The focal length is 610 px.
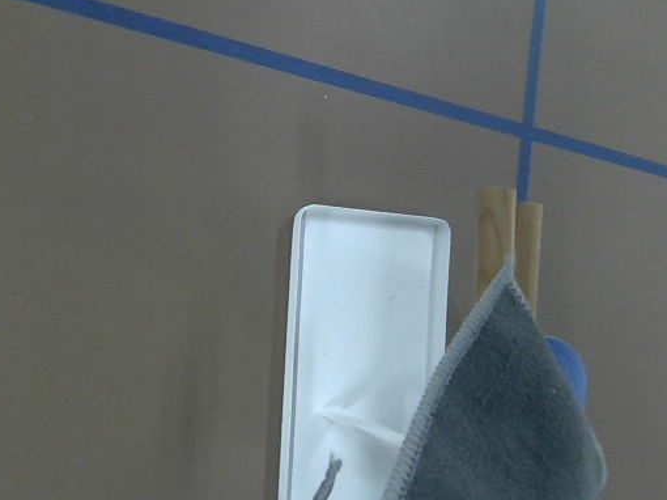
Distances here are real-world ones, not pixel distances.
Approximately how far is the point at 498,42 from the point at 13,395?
0.362 metres

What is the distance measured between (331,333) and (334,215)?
6.9 centimetres

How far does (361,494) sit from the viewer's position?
0.357 meters

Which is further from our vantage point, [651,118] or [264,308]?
[651,118]

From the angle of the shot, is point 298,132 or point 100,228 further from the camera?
point 298,132

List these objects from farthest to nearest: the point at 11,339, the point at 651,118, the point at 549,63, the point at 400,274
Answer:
the point at 651,118, the point at 549,63, the point at 400,274, the point at 11,339

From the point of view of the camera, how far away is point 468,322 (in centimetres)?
22.7

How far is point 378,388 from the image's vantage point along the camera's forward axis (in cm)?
37.1

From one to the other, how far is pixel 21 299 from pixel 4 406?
0.051 meters

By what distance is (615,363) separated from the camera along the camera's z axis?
467 mm

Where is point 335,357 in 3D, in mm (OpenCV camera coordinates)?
(1, 64, 358)

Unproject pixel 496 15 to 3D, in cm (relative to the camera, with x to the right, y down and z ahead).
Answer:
(10.9, -15.7, 41.6)

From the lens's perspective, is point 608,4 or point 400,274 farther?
point 608,4

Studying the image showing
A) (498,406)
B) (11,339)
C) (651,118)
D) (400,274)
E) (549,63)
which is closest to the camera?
(498,406)

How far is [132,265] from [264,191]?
0.083 m

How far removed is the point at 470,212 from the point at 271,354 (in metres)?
0.163

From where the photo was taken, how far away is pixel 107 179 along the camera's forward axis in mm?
302

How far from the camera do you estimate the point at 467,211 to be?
404 millimetres

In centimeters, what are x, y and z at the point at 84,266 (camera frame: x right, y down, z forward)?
(-12.4, 0.8, 29.7)

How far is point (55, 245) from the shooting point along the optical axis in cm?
29.1

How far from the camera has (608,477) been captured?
464 millimetres

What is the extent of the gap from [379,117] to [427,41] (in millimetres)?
61

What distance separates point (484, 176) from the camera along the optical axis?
0.411m
